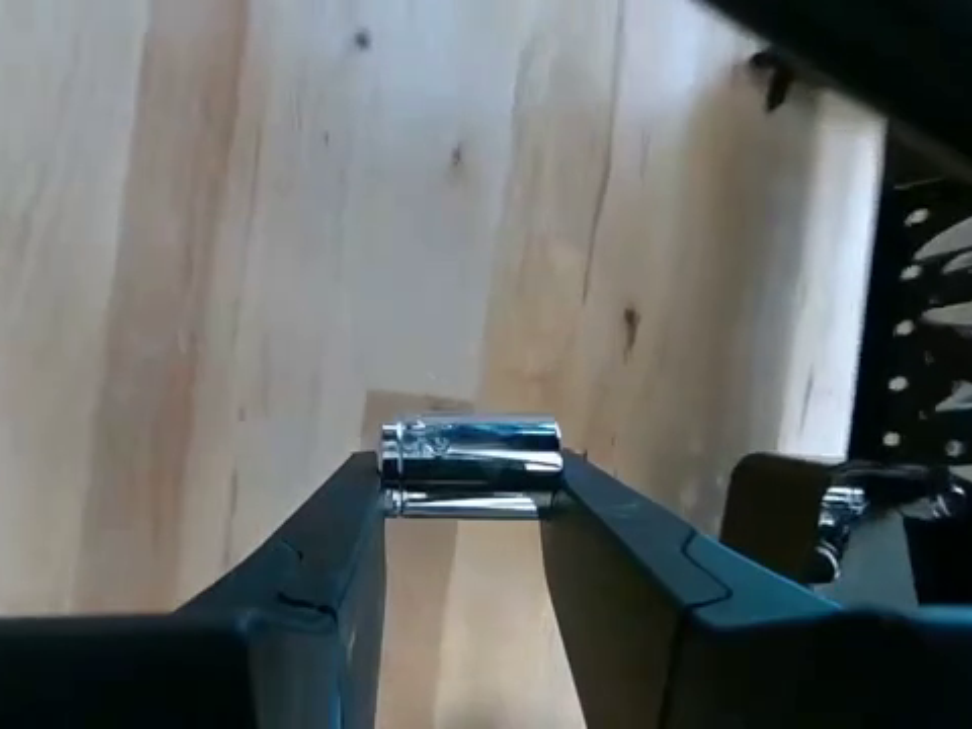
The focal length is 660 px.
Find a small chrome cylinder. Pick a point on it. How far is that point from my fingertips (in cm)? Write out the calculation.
Where the fingertips would meet: pixel (470, 481), depth: about 10.9 cm
Small chrome cylinder: pixel (470, 466), depth: about 9.4 cm
Forward = object depth - fingertip depth = 9.4 - 10.9 = -1.5 cm
Right of the fingertips: about -0.1 cm
Down from the fingertips: about -0.5 cm
Straight-line distance = sqrt(forward^2 + right^2 + down^2) = sqrt((-1.5)^2 + (-0.1)^2 + (-0.5)^2) = 1.6 cm
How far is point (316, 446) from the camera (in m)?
0.230
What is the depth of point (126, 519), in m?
0.207
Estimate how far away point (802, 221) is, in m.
0.316
